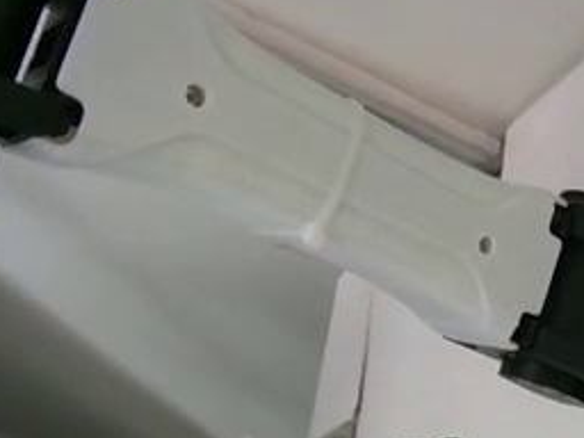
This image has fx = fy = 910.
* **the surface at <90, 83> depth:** 28.1 centimetres
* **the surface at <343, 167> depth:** 32.4 centimetres
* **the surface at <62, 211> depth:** 114.5 centimetres
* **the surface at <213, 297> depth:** 124.1 centimetres
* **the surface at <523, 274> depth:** 35.4 centimetres
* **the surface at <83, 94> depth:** 28.0 centimetres
